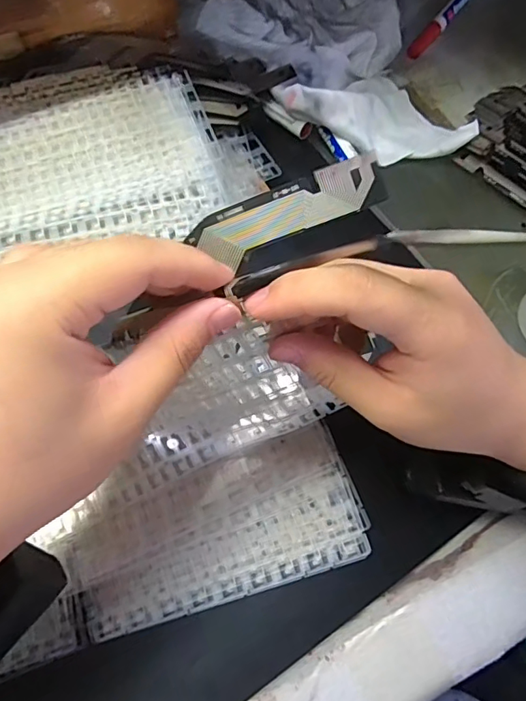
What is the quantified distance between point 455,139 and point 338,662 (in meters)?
0.38

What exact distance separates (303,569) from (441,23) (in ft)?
1.64

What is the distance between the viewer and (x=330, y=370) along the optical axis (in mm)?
215

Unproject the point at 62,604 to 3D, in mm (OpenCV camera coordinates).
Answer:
(-105, 133, 267)

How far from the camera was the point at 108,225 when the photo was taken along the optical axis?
0.30 meters

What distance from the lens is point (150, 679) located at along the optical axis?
0.849 feet

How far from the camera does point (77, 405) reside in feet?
0.51

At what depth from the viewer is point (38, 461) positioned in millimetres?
151

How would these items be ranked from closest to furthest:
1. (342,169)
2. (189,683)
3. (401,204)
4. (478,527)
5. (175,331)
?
(175,331), (342,169), (189,683), (478,527), (401,204)

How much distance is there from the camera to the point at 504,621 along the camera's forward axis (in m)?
0.28

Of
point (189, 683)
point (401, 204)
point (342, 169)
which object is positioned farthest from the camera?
point (401, 204)

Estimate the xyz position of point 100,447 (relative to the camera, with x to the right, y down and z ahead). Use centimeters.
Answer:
(-5.3, 3.1, 16.5)

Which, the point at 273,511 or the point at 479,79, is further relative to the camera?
the point at 479,79

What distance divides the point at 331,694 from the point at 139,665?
0.322 feet

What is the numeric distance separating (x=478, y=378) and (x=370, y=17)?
38.7 centimetres

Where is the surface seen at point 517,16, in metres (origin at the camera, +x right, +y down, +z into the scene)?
(0.261, -0.344, 0.498)

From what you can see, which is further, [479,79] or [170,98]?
[479,79]

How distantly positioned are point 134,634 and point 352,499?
5.35 inches

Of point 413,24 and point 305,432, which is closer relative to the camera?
point 305,432

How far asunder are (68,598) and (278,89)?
1.247 ft

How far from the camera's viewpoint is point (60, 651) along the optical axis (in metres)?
0.26

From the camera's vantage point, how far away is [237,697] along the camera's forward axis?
25.3cm

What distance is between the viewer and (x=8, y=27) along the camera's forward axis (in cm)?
32.3
